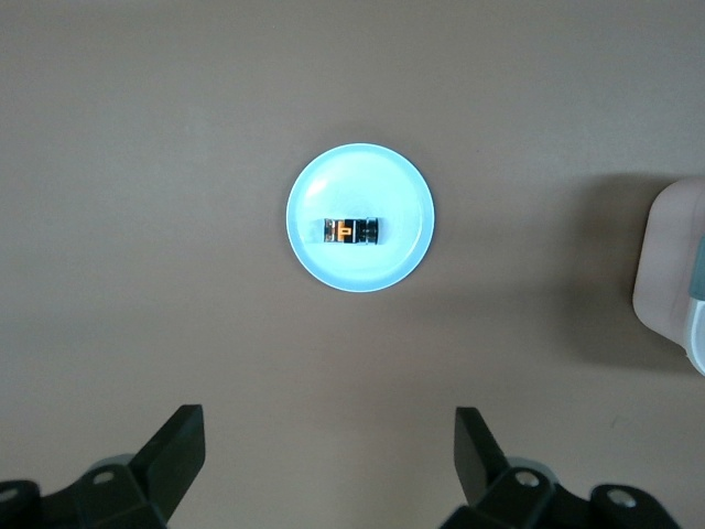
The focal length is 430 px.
What's the 3D distance the spot at pixel (508, 194) to the orange switch near (350, 231)?
(1) 8.3 in
(2) 5.3 in
Answer: 1
Report the point-to-point distance between the spot at pixel (142, 228) and the spot at pixel (455, 39).
(1) 37.0 in
(2) 18.4 in
(3) 26.1 in
Answer: 2
40 in — is the orange switch near (350, 231) closer than that to the camera?
(1) No
(2) Yes
Answer: 2
How far into the scene is the spot at pixel (541, 301), counting from the camera?
(1) 47.9 in
(2) 102.8 in
(3) 22.3 in
Answer: 3
